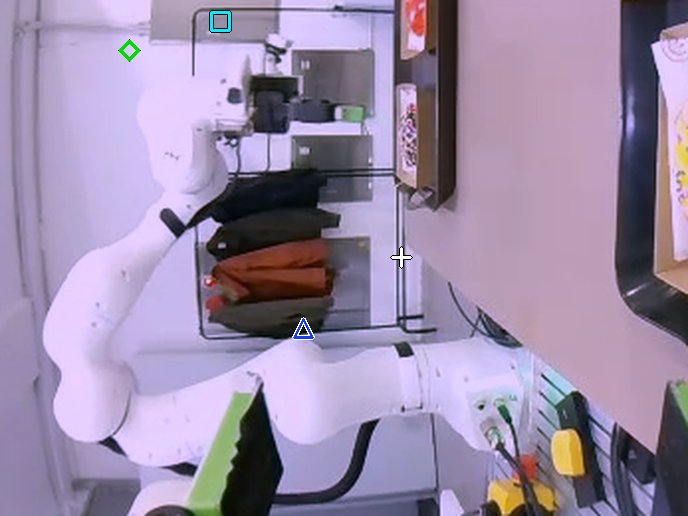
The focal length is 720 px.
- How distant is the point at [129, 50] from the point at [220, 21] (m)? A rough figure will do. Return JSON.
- {"result_m": 0.6}
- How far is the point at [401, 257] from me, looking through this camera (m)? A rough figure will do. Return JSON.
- {"result_m": 4.8}
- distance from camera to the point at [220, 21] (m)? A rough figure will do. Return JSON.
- {"result_m": 4.4}
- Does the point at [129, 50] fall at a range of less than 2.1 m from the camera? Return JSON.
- {"result": false}
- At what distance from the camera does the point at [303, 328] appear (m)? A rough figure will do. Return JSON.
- {"result_m": 4.7}
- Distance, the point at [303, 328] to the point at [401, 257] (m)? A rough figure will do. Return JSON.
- {"result_m": 0.8}
